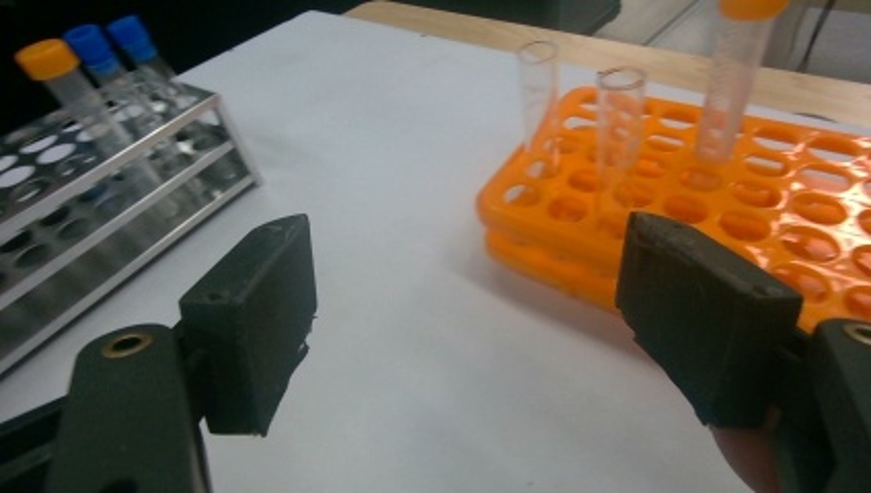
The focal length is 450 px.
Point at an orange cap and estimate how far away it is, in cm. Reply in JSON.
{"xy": [46, 58], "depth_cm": 21.3}
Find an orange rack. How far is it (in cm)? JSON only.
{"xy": [779, 202], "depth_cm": 19.0}
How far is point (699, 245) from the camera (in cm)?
8.1
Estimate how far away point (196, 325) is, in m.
0.067
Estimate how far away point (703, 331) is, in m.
0.075
